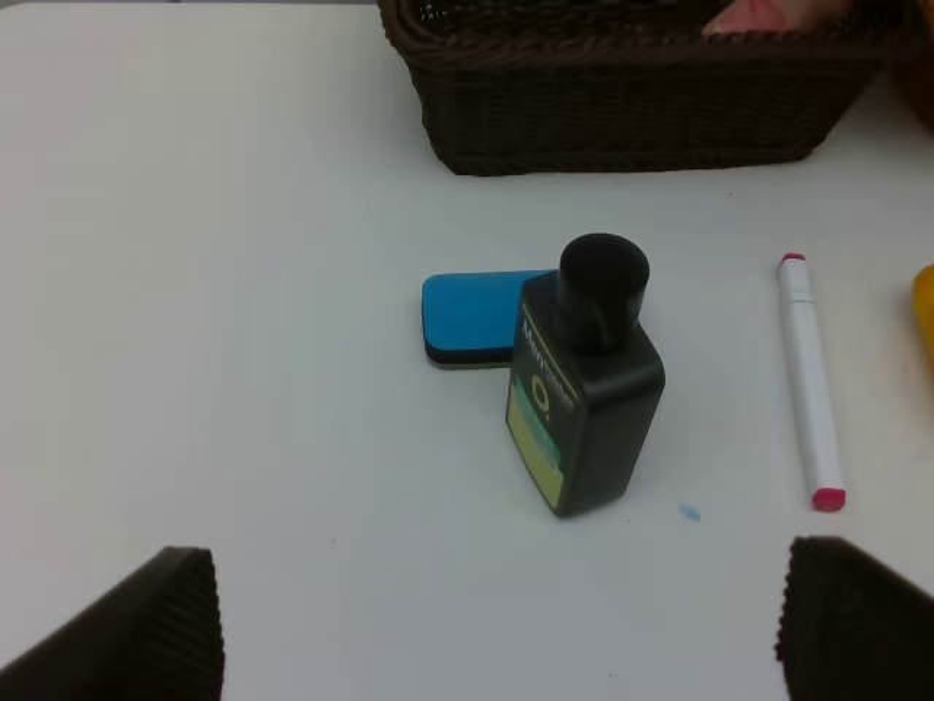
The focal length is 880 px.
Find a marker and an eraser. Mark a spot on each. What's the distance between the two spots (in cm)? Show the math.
Marker: at (810, 383), depth ≈ 43.5 cm
Eraser: at (475, 316), depth ≈ 44.5 cm
Offset in the image plane ≈ 16.7 cm
Depth offset = 44.5 - 43.5 = 1.0 cm
Straight-line distance = sqrt(offset in the image plane^2 + depth offset^2) = sqrt(16.7^2 + 1.0^2) = 16.7 cm
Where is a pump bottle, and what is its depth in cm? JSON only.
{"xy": [584, 386], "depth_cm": 32.3}
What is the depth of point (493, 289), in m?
0.454
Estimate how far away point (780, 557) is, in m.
0.397
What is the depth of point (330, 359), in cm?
44.4
